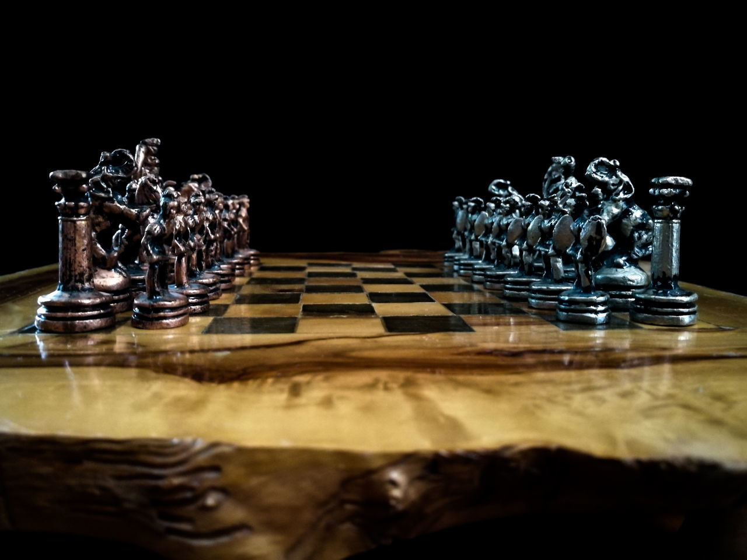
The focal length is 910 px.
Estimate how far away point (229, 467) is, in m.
0.225
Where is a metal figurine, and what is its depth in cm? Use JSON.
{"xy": [112, 224], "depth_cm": 36.4}
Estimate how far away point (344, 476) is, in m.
0.225
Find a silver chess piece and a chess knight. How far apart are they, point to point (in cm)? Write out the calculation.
Silver chess piece: pixel (666, 261), depth ~ 33.1 cm
Chess knight: pixel (620, 234), depth ~ 36.4 cm
Difference in the image plane ~ 1.4 cm
Depth difference = 36.4 - 33.1 = 3.3 cm
Straight-line distance = sqrt(difference in the image plane**2 + depth difference**2) = sqrt(1.4**2 + 3.3**2) = 3.6 cm
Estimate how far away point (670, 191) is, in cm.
32.9
